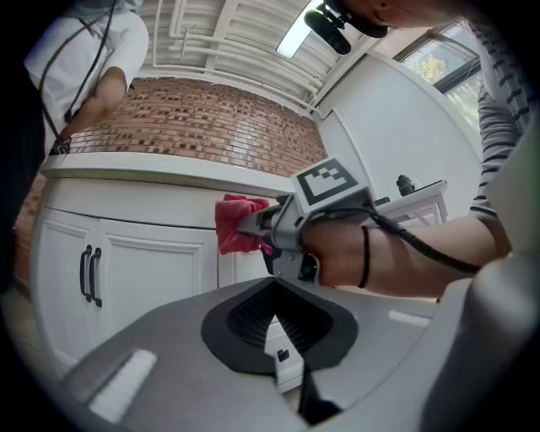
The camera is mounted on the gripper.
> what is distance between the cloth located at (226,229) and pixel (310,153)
1.41 m.
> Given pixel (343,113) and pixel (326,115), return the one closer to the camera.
Pixel (343,113).
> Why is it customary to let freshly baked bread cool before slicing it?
Cooling allows the crumb to set, so that the bread slices cleanly and does not become gummy.
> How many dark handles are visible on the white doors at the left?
Two handles
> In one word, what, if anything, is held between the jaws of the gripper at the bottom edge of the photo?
Nothing
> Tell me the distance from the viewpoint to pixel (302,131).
1.39 m.
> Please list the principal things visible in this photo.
Two people, grippers, cloth, cabinet, brick wall, window, ceiling light
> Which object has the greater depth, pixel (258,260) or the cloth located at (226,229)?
Pixel (258,260).
